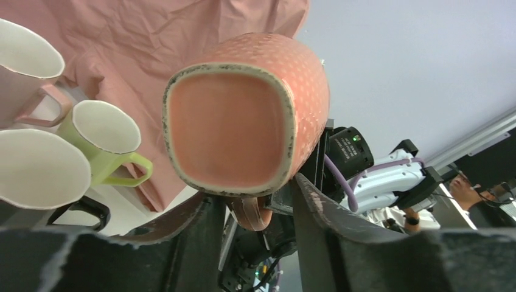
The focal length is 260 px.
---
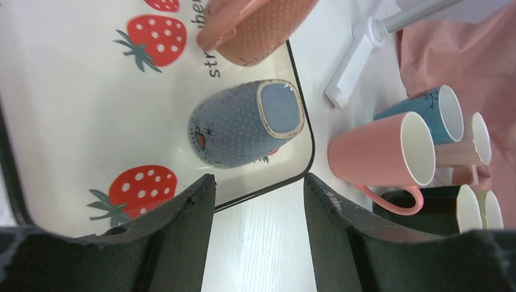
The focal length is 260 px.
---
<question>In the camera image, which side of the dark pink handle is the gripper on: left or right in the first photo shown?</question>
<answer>Right.</answer>
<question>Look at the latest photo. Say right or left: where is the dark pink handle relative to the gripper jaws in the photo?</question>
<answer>Right.</answer>
